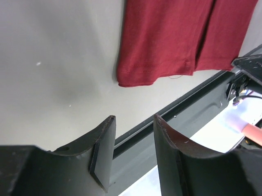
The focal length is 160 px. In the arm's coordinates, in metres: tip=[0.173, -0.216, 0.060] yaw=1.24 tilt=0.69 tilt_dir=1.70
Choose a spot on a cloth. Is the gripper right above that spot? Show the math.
Cloth: at (172, 36)
Where the gripper would land: (107, 95)
Offset right in the image: about 0.087 m
Offset up in the image: about 0.054 m
Image right, in the arm's axes = (cos(yaw), sin(yaw)) = (cos(1.24), sin(1.24)) = (0.325, 0.946)
Image up, in the arm's axes = (-sin(yaw), cos(yaw)) = (-0.946, 0.325)
Move = offset right * image right + offset up * image up = 0.087 * (0.325, 0.946) + 0.054 * (-0.946, 0.325) = (-0.023, 0.100) m
New position = tip + move = (0.173, -0.216) + (-0.023, 0.100) = (0.150, -0.116) m
Distance to move = sqrt((-0.023)^2 + 0.100^2) = 0.103 m
Lined up (within 0.02 m)? 0.103 >= 0.02, so no
